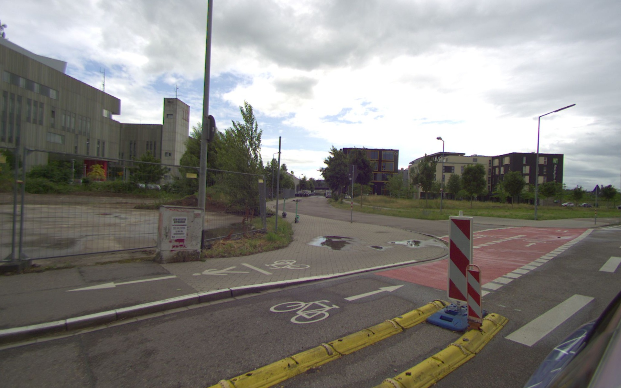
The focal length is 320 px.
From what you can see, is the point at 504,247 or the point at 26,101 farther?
the point at 26,101

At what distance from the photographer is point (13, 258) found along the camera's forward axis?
530cm

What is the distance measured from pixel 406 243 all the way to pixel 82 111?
8486cm

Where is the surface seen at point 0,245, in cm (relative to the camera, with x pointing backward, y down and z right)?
(-725, 121, -690)

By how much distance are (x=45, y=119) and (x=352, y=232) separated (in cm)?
7517

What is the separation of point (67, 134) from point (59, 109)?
5.27 m

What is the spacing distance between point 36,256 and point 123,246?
1.69 meters

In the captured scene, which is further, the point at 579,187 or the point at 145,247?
the point at 579,187

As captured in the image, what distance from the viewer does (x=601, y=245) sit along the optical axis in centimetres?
1172

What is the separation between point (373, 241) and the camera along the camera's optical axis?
35.7 feet

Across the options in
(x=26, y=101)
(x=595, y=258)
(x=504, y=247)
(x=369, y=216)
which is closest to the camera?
(x=595, y=258)

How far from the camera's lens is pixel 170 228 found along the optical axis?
6.25 meters

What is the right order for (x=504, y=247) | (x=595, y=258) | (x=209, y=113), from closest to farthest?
1. (x=209, y=113)
2. (x=595, y=258)
3. (x=504, y=247)

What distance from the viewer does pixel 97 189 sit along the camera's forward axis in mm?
43601

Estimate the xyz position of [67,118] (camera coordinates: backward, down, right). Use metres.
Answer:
(-69.37, -15.00, -51.54)

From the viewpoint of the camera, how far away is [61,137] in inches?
2684

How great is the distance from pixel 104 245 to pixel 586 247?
14.9 meters

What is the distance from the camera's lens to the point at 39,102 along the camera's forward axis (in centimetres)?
6205

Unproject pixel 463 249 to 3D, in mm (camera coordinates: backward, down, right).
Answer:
(-10240, 1801, 5021)

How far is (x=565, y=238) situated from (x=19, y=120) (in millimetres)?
78440

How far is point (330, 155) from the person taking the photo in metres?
56.0

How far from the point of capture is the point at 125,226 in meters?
11.8
